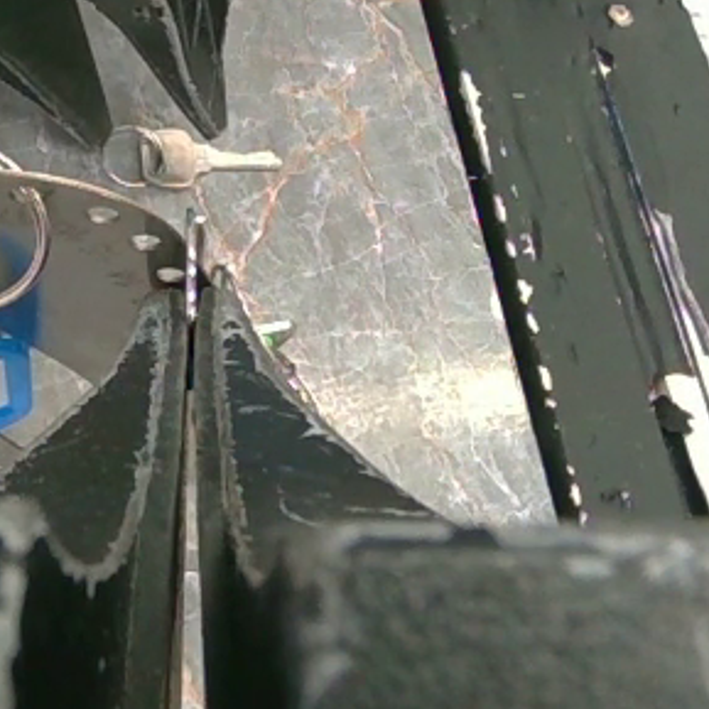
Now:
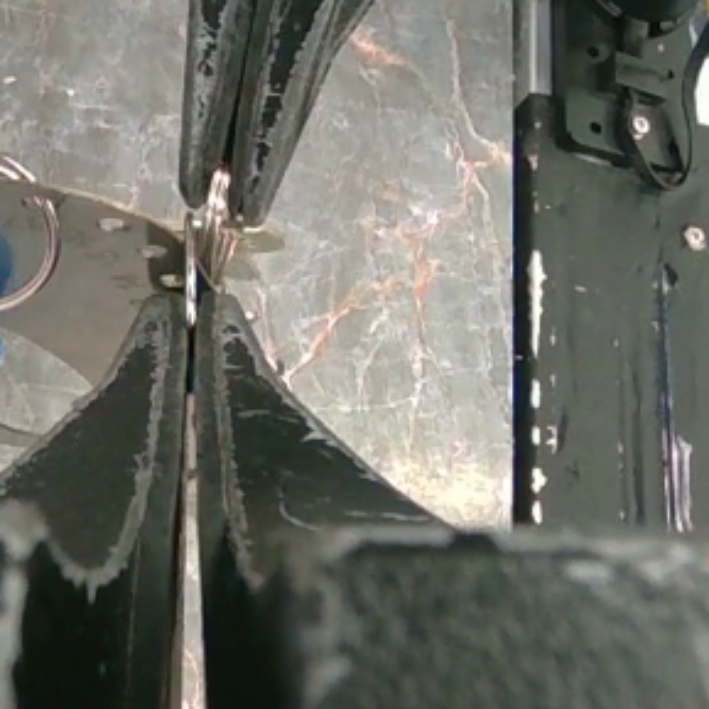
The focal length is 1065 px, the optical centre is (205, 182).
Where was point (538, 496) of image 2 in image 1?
[529, 307]
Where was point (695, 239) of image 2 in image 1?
[621, 16]
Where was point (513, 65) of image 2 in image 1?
out of view
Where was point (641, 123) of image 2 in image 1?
out of view
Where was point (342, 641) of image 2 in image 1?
on the gripper
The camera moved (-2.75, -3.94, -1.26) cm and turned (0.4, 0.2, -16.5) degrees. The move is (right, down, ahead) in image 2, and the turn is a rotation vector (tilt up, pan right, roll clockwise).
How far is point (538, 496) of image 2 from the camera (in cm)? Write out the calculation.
Match in image 1: (529, 307)
Lens distortion: small
Without the rotation = (529, 307) rotated by (-0.4, -0.2, 16.5) degrees = (475, 401)
Parallax in y = 401 - 496 = -95 px
Pixels from centre = 401 - 182 = 219 px
Depth = (focal length * move down - pixels from centre * move ahead) / parallax = (1065 * (-3.94) - 219 * (-1.26)) / (-95) = (-4196.1 - (-275.94)) / (-95) = -3920.16 / (-95) = 41.3 cm
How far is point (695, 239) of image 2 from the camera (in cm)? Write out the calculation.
Match in image 1: (621, 16)
Lens distortion: small
Without the rotation = (621, 16) rotated by (-0.4, -0.2, 16.5) degrees = (645, 148)
Parallax in y = 148 - 239 = -91 px
Pixels from centre = 148 - 182 = -34 px
Depth = (focal length * move down - pixels from centre * move ahead) / parallax = (1065 * (-3.94) - (-34) * (-1.26)) / (-91) = (-4196.1 - 42.84) / (-91) = -4238.94 / (-91) = 46.6 cm
